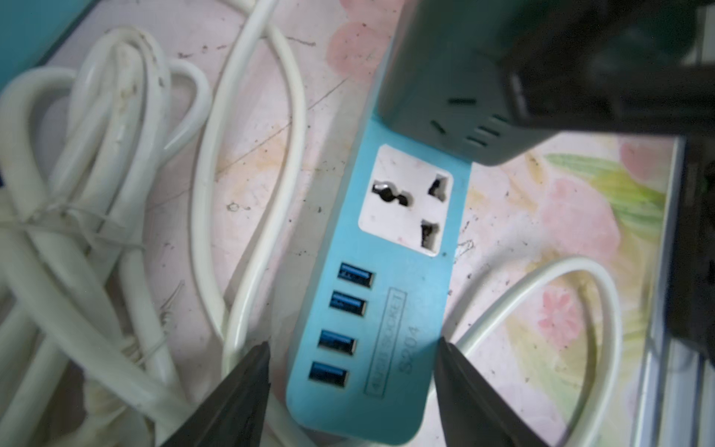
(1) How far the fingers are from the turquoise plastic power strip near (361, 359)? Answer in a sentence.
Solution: The distance from the fingertips to the turquoise plastic power strip near (361, 359) is 0.012m.
